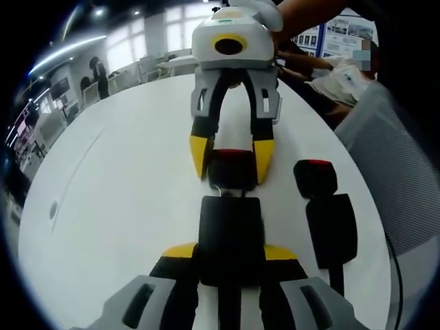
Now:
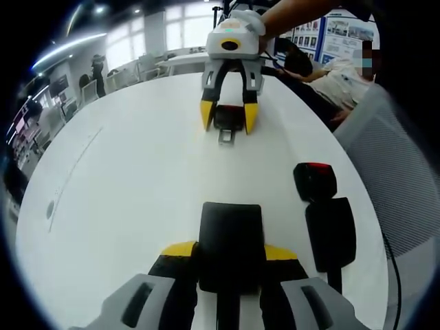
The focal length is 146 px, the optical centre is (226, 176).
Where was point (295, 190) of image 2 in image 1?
[296, 187]
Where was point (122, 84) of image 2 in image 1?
[123, 85]
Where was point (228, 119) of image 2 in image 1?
moved
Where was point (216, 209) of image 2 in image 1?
[215, 204]
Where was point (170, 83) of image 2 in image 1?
[170, 85]
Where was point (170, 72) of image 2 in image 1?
[171, 73]
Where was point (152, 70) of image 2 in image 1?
[153, 71]
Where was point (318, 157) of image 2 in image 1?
[319, 155]
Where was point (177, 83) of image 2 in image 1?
[178, 84]
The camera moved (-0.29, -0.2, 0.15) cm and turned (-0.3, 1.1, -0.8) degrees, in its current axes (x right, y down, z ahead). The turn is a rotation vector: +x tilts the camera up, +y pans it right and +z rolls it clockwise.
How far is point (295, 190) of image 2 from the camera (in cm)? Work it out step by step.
Match in image 1: (296, 187)
Lens distortion: too large to triangulate
Depth by eye ~ 16.5 cm
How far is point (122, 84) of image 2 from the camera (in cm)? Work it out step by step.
Match in image 1: (123, 85)
Lens distortion: too large to triangulate
Depth by eye ~ 244.1 cm
